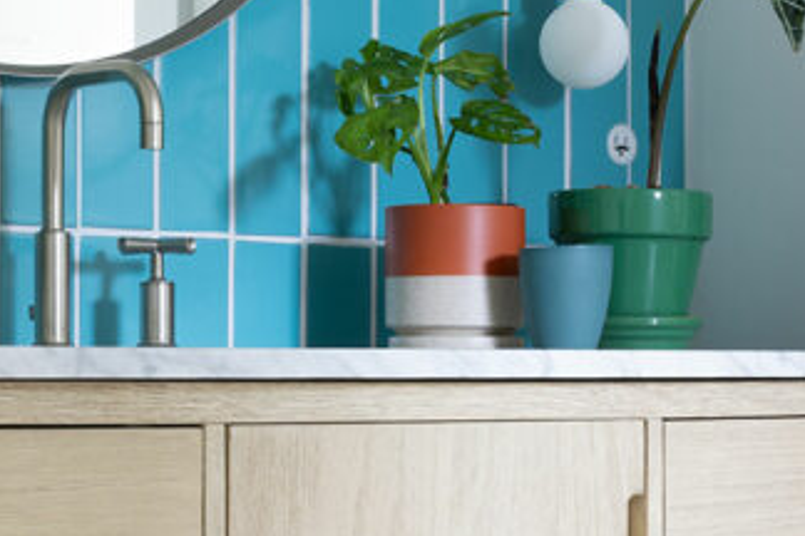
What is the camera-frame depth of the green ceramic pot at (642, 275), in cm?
230.9
